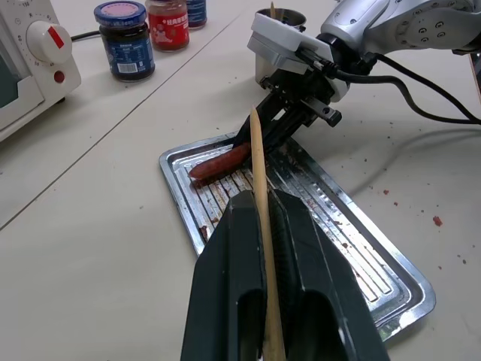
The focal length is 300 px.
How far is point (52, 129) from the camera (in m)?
0.312
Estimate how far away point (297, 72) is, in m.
0.259
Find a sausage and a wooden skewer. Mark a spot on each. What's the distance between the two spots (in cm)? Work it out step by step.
Sausage: at (228, 162), depth ≈ 27.6 cm
Wooden skewer: at (273, 347), depth ≈ 6.7 cm
Offset in the image plane ≈ 5.8 cm
Depth offset = 27.6 − 6.7 = 20.9 cm
Straight-line distance = √(offset in the image plane² + depth offset²) = √(5.8² + 20.9²) = 21.7 cm
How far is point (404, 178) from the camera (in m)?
0.292
